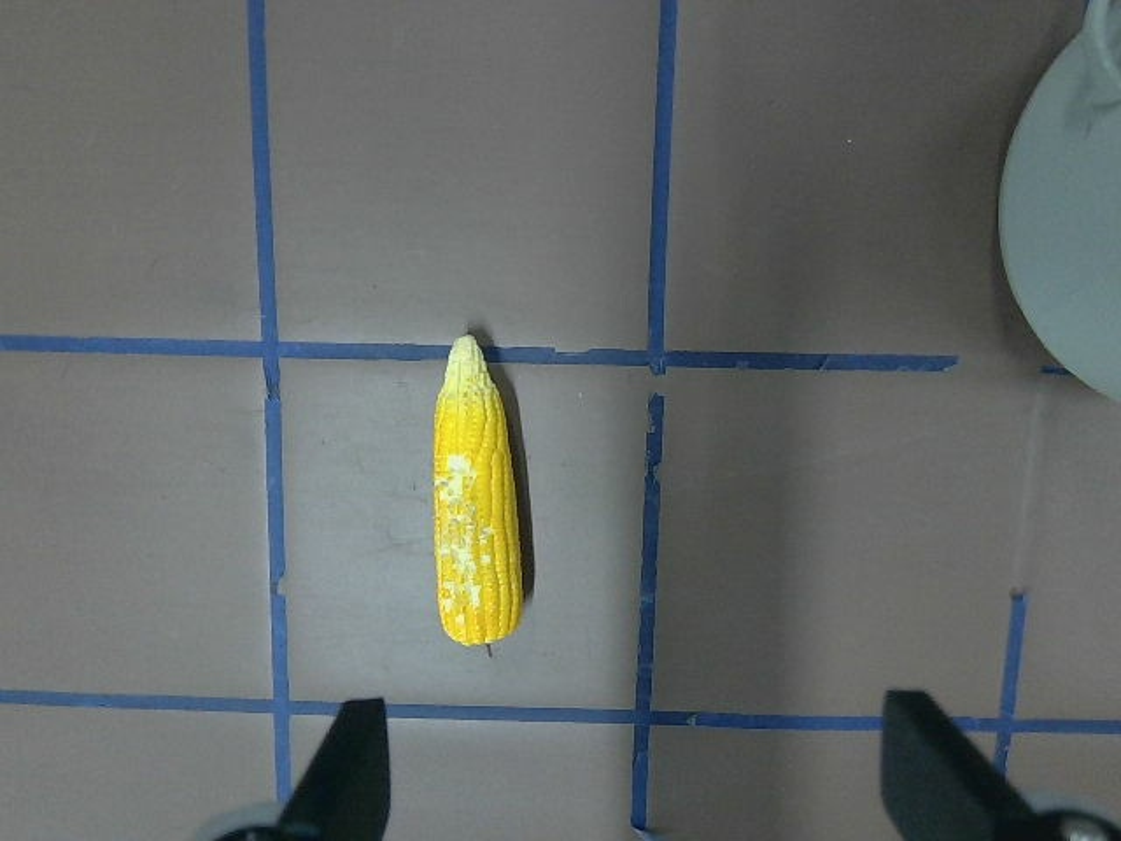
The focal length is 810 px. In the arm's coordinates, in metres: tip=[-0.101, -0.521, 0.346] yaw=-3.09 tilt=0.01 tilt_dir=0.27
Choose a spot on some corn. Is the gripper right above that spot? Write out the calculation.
Corn: pixel (473, 468)
Going straight down, the gripper lands at: (592, 451)
Error right in the image ≈ -0.070 m
Error up in the image ≈ -0.003 m
Image right, in the arm's axes = (cos(yaw), sin(yaw)) = (cos(-3.09), sin(-3.09)) = (-0.999, -0.052)
Image up, in the arm's axes = (-sin(yaw), cos(yaw)) = (0.052, -0.999)
Move = error right × image right + error up × image up = -0.070 × (-0.999, -0.052) + (-0.003) × (0.052, -0.999) = (0.070, 0.007) m
Target = tip + move = (-0.101, -0.521) + (0.070, 0.007) = (-0.031, -0.514) m
Distance to move = √(0.070² + 0.007²) = 0.070 m
Lined up (within 0.02 m)? 0.070 ≥ 0.02, so no
